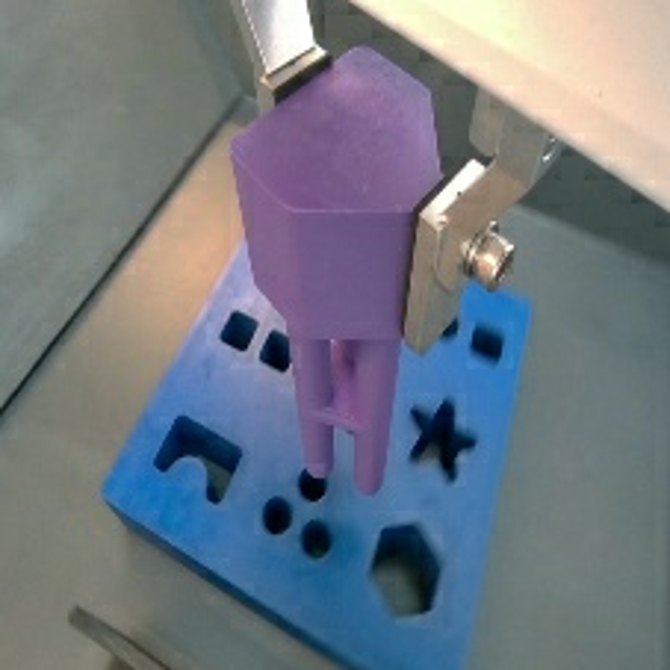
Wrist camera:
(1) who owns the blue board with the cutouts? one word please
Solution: unknown
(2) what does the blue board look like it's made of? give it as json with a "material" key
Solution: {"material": "plastic"}
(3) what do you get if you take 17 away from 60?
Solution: that's 43
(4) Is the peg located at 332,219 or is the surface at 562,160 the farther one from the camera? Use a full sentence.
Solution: When the peg located at 332,219 and the surface at 562,160 are compared by camera distance, the farther is the surface at 562,160.
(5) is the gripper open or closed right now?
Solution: it's closed around the purple piece.
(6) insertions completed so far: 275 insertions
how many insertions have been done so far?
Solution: 275 insertions have been completed so far.
